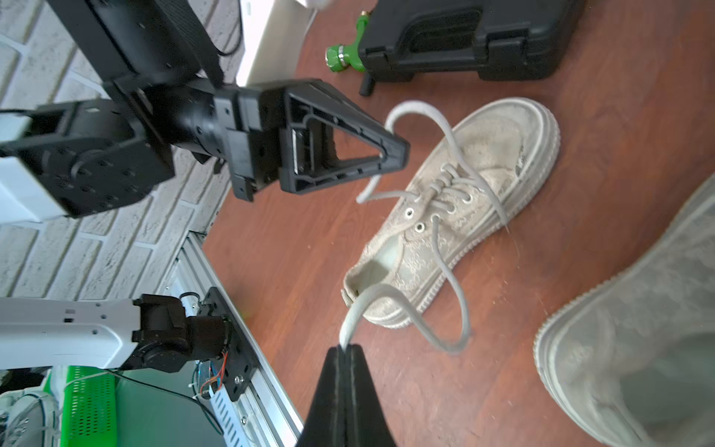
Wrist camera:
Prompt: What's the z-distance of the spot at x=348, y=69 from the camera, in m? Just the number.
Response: 0.44

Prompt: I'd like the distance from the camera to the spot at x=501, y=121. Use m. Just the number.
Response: 0.22

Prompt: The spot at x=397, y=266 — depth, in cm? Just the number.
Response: 23

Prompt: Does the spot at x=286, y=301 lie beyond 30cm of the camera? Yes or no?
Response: yes

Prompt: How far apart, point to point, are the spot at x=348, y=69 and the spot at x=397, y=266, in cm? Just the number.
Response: 36

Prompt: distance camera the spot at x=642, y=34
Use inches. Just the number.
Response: 9

